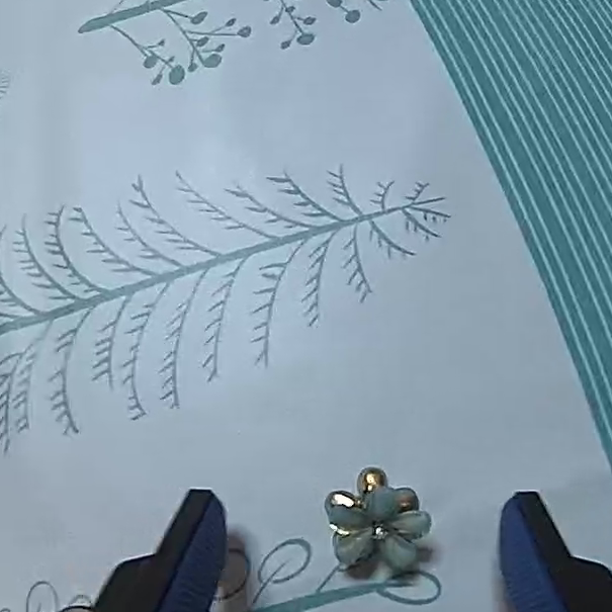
Which one is farther, camera-wise: the tree-print tablecloth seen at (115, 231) or the flower brooch? Answer: tree-print tablecloth
Determine the physical width of the flower brooch. (Unit: mm) Number only. Answer: 22
